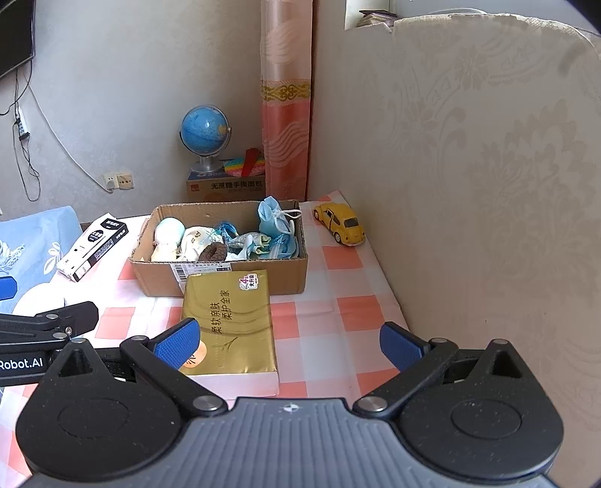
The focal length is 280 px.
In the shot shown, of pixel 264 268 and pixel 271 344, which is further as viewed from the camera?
pixel 264 268

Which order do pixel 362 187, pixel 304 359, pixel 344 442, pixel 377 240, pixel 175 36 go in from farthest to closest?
pixel 175 36, pixel 362 187, pixel 377 240, pixel 304 359, pixel 344 442

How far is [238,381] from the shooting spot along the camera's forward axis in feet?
0.757

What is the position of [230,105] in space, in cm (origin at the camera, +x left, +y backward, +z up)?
(27.0, -109.8, 67.5)

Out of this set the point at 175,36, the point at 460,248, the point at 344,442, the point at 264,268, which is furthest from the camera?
the point at 175,36

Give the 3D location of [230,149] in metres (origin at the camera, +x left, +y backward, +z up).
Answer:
(0.283, -1.230, 0.506)

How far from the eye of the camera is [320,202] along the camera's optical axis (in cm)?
56.6

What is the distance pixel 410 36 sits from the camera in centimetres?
24.1

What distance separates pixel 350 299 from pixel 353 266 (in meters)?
0.067

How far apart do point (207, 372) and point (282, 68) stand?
0.802 meters

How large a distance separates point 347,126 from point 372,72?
157 millimetres

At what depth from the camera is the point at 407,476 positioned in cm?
3.4

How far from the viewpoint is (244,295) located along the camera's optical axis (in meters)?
0.290

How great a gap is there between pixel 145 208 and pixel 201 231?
119.0 cm

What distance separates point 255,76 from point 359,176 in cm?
87.9

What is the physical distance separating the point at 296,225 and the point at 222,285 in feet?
0.500

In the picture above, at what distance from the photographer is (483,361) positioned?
64mm

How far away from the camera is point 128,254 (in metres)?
0.433

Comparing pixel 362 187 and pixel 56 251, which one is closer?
pixel 362 187

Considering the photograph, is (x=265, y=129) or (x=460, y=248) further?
(x=265, y=129)

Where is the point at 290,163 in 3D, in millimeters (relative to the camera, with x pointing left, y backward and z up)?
(1, -897, 312)

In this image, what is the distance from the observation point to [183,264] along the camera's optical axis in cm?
31.9

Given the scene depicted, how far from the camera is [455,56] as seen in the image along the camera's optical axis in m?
0.182
